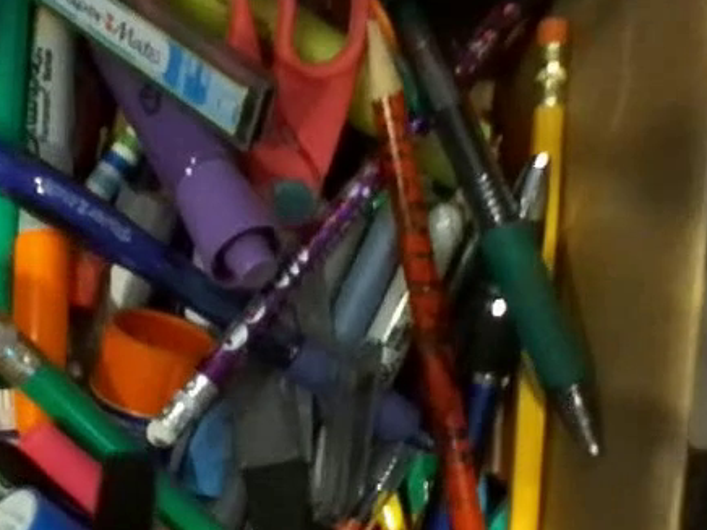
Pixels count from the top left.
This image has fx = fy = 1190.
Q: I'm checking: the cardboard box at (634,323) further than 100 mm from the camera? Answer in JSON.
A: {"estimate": true}
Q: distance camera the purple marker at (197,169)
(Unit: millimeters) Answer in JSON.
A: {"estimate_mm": 262}
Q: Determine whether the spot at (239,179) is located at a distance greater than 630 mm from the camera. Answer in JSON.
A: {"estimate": false}
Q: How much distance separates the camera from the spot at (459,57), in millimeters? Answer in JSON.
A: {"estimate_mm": 294}
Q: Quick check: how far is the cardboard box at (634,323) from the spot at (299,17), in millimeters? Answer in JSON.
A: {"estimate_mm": 105}
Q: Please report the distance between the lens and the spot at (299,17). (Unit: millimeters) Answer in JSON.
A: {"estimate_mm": 288}
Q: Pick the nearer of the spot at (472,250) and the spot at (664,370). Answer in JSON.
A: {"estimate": "spot at (664,370)"}
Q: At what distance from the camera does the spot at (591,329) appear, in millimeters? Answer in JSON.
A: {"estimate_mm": 272}
